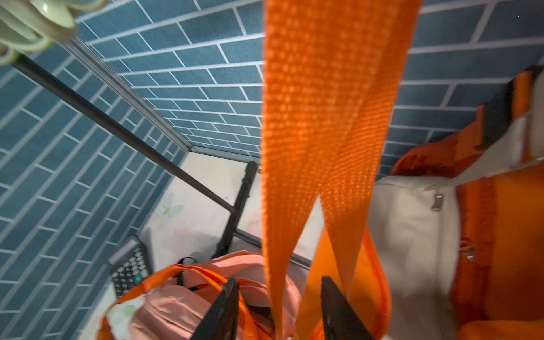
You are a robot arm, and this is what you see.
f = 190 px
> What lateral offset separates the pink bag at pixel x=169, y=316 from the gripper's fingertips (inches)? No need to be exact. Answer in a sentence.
Measured left/right from the fingertips, the pink bag sits 8 in to the left.
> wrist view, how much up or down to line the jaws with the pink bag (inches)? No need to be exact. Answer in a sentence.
In the tool frame, the up-or-down offset from the tool line to the pink bag is 11 in down.
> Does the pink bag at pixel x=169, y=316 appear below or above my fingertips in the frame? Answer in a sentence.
The pink bag at pixel x=169, y=316 appears below the fingertips in the frame.
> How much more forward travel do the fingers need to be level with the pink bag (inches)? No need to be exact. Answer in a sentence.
The forward distance from the fingertips along the gripper's axis to the pink bag is 6 in.
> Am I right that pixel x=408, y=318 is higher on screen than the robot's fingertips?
No.
